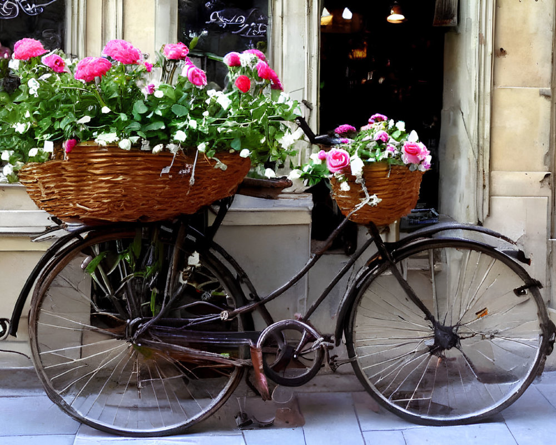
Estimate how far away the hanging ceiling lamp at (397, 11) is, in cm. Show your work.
Edges: (396, 1), (396, 23)
Physical size ≈ 23.8 cm
Apparent size = 23 − 1 = 22 px
Focal length ≈ 630 px
Depth = focal length × physical size / apparent size = 630 × 23.8 / 22 = 681.5 cm
